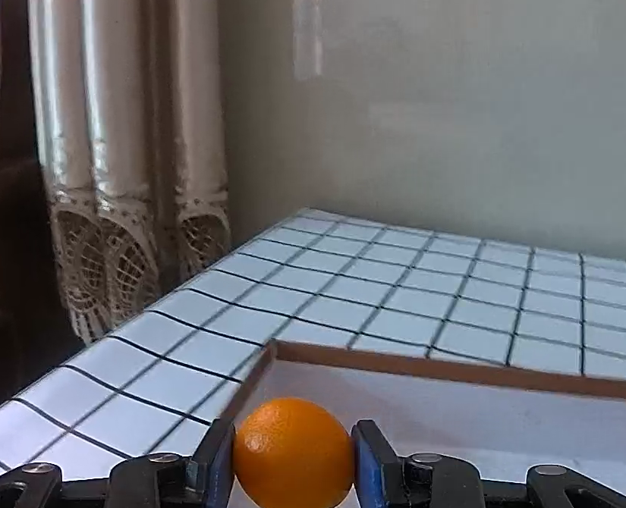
Can you tell if pixel (555, 399) is more than 30 cm away from the camera? Return a boolean.
false

So which is further, pixel (302, 381) or pixel (168, 277)?
pixel (168, 277)

What distance is pixel (248, 221) from the camera at? Report lengths in centimeters.
66.1 cm

How far into the scene is pixel (247, 224), counting from the camera? Report lengths in centimeters.
66.4 cm

Depth reading at pixel (590, 192)? Report lengths in centimeters.
49.4 cm

depth from camera for pixel (338, 385)
Report lengths in centimeters.
25.0 cm

